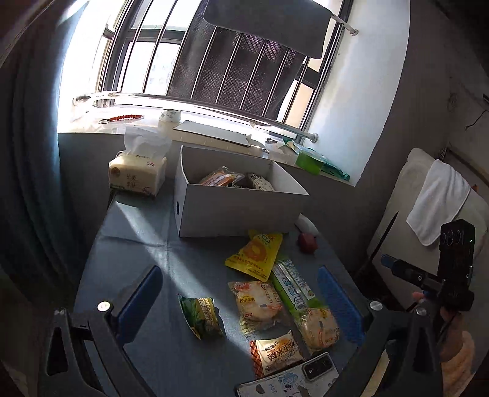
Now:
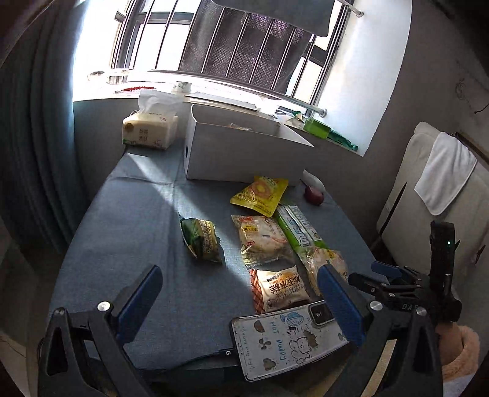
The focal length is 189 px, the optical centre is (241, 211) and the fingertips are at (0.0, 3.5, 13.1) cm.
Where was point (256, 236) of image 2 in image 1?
[253, 306]
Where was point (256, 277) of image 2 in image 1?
[255, 347]
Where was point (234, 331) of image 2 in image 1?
[239, 395]
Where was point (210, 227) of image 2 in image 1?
[209, 306]
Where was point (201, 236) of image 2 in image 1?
[202, 320]
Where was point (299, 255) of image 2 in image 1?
[294, 319]
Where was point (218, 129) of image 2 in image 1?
[211, 189]
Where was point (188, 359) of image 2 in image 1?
out of view
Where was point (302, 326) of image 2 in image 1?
[296, 383]
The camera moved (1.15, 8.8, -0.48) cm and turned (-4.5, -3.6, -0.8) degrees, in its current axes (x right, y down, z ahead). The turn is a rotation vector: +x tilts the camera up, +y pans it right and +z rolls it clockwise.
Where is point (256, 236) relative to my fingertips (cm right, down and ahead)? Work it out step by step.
Same point in image 1: (253, 306)
Lens distortion: too large to triangulate
Depth by eye ≈ 27.1 cm
Right of the camera = (x - centre x) × depth / focal length = (256 - 241) × 27.1 / 189 = 2.2 cm
Down from the camera = (y - centre y) × depth / focal length = (236 - 211) × 27.1 / 189 = 3.6 cm
Offset = (right, down, depth) - fingertips = (2.2, 3.6, 27.1) - (0.0, 3.5, 13.1) = (2.2, 0.1, 14.0) cm
If I closed now, would that point be between the fingertips? no
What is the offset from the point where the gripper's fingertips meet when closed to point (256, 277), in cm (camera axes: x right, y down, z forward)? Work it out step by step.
Same point in image 1: (255, 347)
Lens distortion: too large to triangulate
Depth by eye ≈ 22.4 cm
Right of the camera ≈ 1.9 cm
Down from the camera ≈ 8.2 cm
Offset = (right, down, depth) - fingertips = (1.9, 8.2, 22.4) - (0.0, 3.5, 13.1) = (1.9, 4.7, 9.3) cm
If I closed now, would that point be between the fingertips? no
